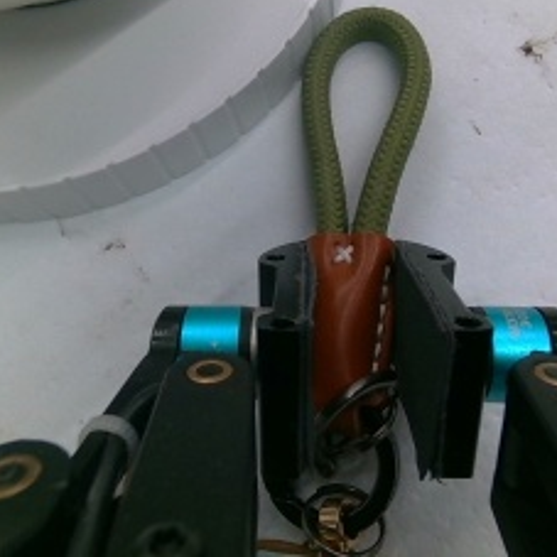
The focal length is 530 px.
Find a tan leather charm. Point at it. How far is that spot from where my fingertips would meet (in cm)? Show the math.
Where the fingertips would meet: at (345, 298), depth ≈ 11.4 cm
Tan leather charm: at (352, 256), depth ≈ 9.3 cm
Forward = object depth − fingertip depth = 9.3 − 11.4 = -2.1 cm
Right of the fingertips ≈ 0.0 cm
Down from the fingertips ≈ -0.9 cm
Straight-line distance = √(forward² + right² + down²) = √((-2.1)² + 0.0² + (-0.9)²) = 2.3 cm
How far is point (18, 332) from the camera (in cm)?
12.5
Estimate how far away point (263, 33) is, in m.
0.130
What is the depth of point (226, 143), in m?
0.134
